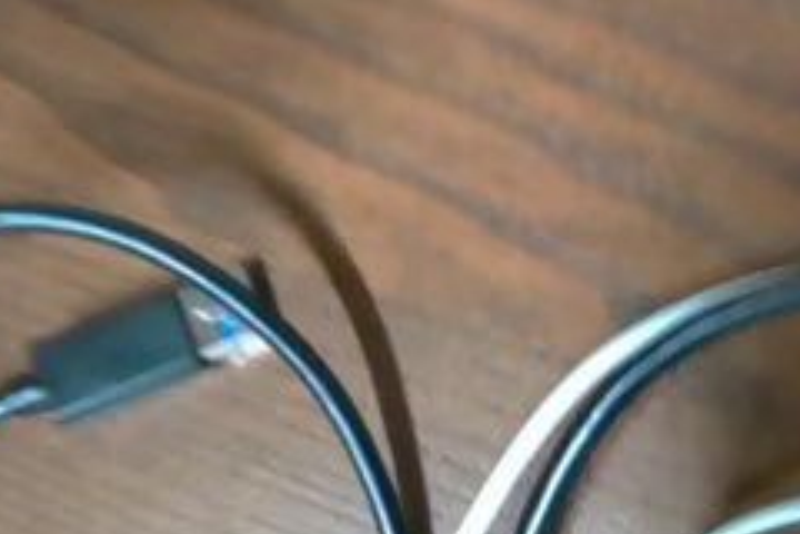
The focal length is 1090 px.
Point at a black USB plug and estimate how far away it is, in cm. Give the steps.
Pixel: (161, 338)
Edge pixels: (34, 385), (235, 315)
Apparent size = √((235 − 34)² + (385 − 315)²) = 213 px
Real size ≈ 3.7 cm
Distance from the camera = focal length × real size / apparent size = 1090 × 3.7 / 213 = 18.9 cm
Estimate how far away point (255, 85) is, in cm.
18.5
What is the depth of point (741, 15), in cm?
16.7
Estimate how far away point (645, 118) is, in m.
0.170
